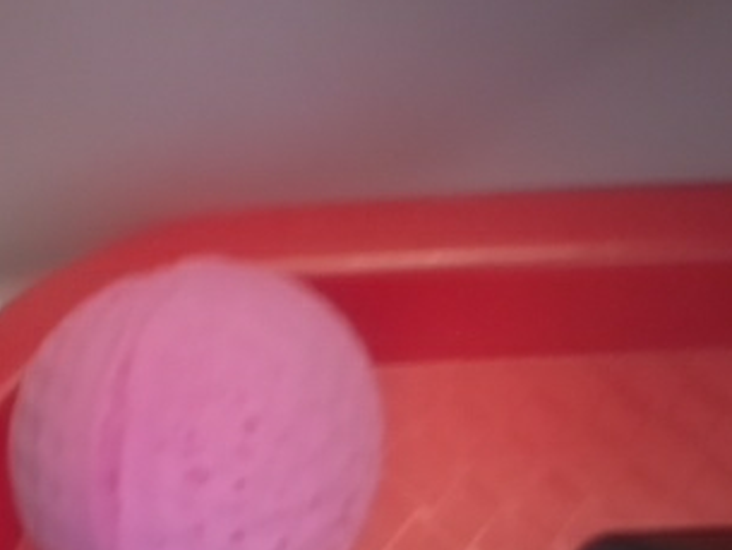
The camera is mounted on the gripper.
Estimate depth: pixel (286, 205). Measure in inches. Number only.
4.2

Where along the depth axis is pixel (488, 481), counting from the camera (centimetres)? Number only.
10.7

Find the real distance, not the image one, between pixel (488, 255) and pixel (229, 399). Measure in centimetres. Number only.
4.7

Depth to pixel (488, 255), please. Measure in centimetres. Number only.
10.5

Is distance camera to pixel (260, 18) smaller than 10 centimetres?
Yes.

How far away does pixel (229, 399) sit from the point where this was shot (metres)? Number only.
0.070

